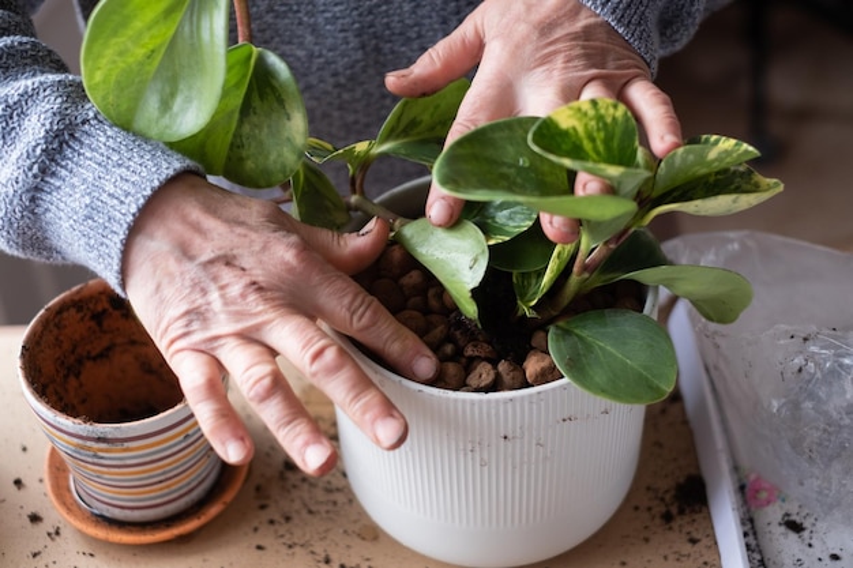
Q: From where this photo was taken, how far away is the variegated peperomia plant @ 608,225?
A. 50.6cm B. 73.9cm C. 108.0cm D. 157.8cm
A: B
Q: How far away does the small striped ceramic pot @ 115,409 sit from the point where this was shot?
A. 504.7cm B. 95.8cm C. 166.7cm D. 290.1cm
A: B
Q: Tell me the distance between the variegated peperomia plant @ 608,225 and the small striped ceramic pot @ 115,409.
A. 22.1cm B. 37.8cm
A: B
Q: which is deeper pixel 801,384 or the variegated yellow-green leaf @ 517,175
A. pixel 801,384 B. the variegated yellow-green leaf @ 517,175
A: A
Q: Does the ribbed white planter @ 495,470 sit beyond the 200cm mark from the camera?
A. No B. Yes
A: A
